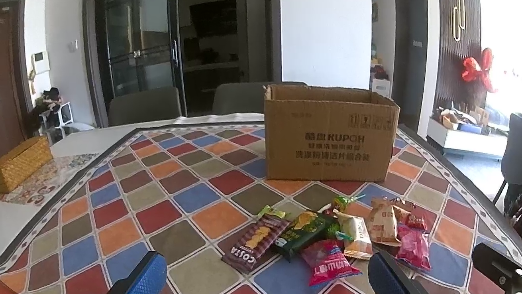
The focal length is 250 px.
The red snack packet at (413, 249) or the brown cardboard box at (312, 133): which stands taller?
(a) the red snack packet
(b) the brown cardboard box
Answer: b
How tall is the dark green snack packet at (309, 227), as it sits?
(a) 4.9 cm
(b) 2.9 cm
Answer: b
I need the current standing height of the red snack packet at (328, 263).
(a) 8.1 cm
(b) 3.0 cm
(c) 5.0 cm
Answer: b
